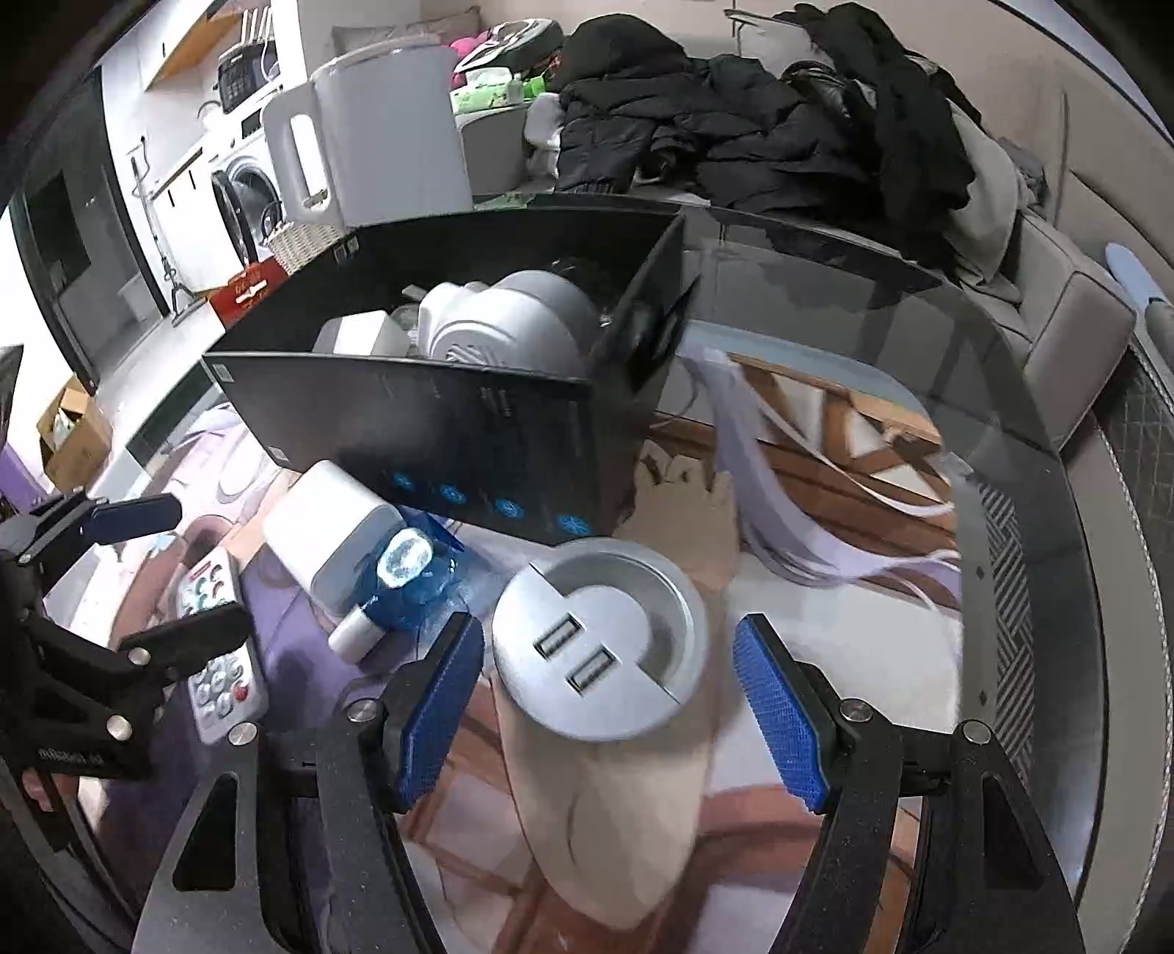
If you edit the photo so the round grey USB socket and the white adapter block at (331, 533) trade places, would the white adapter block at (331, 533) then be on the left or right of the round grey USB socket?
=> Right.
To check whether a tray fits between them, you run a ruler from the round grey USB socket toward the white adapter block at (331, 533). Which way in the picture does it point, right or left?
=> Left.
